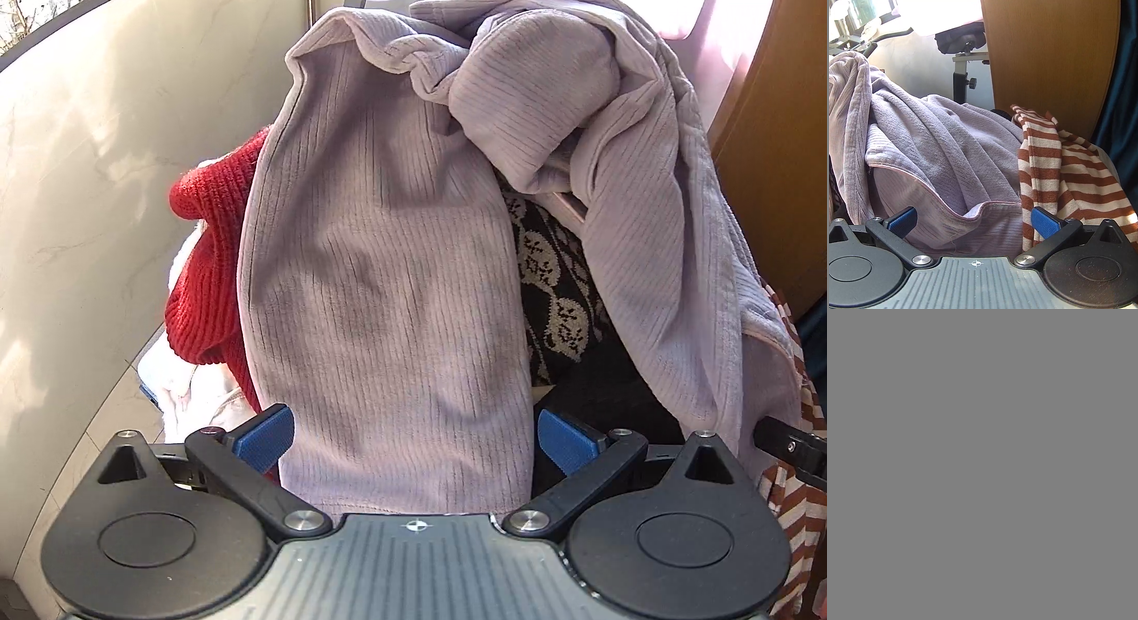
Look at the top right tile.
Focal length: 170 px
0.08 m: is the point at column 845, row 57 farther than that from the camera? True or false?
True.
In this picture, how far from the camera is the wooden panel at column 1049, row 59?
Around 35.2 cm.
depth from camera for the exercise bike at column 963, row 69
Around 70.9 cm.
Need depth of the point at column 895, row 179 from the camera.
Around 14.9 cm.
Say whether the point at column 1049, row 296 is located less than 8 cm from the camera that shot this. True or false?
True.
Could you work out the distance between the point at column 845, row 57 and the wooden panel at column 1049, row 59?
Around 40.6 cm.
